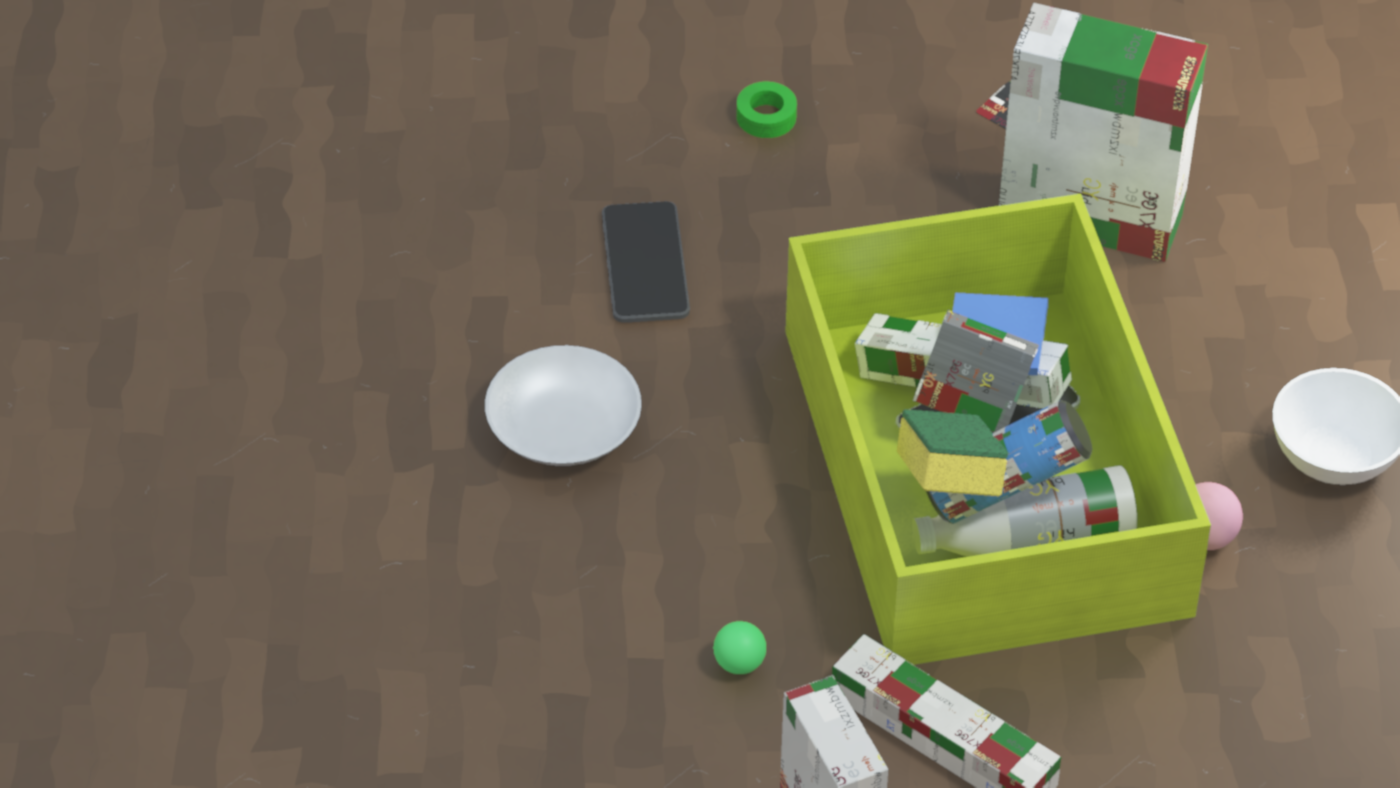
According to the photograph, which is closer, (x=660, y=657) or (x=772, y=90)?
(x=660, y=657)

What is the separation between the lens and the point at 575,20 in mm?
3650

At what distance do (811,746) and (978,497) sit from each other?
35.9 centimetres

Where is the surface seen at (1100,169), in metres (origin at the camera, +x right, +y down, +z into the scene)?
(0.353, -0.198, 3.390)

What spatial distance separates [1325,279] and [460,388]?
780 mm

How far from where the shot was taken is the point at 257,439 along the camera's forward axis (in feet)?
10.831

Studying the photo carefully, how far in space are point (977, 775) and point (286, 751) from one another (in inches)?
21.79

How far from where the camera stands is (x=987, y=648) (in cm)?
315.3

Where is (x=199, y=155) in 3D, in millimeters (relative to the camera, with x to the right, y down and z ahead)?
(-459, -219, 3527)

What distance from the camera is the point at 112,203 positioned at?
3486 mm

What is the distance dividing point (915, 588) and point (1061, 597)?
132 mm

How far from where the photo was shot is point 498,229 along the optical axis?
11.379 feet

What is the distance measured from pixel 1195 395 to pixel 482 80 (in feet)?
2.439

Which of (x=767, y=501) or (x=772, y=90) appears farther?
(x=772, y=90)

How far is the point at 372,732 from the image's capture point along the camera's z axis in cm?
309.7

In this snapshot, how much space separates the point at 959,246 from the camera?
334.2 centimetres

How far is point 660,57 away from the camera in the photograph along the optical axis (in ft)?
11.870

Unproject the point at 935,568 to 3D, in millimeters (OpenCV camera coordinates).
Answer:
(188, 139, 3060)

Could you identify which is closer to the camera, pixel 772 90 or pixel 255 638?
pixel 255 638

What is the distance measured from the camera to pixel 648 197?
137.66 inches

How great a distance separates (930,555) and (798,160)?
479 millimetres
